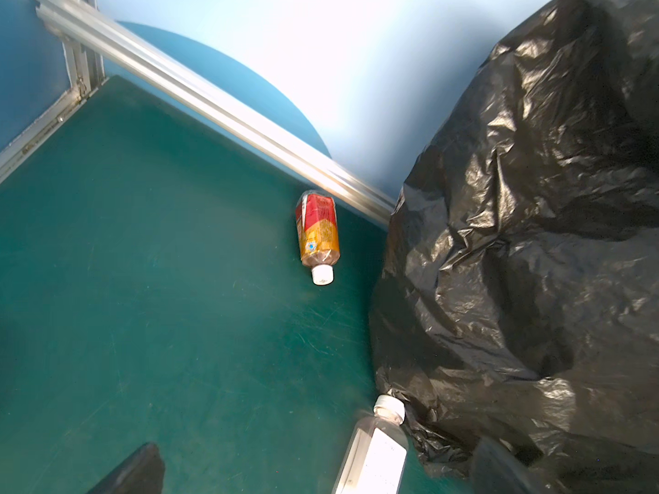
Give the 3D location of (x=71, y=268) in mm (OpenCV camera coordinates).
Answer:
(-282, 22, 323)

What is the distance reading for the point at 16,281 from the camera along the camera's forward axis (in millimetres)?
295

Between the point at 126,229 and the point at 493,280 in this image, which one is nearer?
the point at 493,280

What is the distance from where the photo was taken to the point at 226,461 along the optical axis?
313 millimetres

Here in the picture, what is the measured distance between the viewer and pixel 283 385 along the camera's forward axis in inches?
14.86

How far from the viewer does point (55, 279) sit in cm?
31.2

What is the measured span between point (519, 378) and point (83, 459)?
1.271 feet

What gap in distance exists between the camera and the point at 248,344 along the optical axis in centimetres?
38.0

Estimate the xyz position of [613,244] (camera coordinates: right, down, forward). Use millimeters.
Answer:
(187, -1, 212)

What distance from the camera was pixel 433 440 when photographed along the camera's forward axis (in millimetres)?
375

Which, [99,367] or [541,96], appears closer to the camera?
[541,96]

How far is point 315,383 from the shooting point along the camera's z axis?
399 millimetres

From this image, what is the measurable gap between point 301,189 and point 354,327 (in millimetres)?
237

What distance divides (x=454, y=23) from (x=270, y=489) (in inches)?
20.02

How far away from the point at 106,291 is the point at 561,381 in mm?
433

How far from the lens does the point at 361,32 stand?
368 millimetres

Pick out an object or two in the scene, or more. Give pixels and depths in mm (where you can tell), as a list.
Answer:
- clear bottle (371, 470)
- brown bottle (318, 233): 449 mm
- metal rail (216, 102): 425 mm

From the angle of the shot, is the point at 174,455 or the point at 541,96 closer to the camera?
the point at 541,96
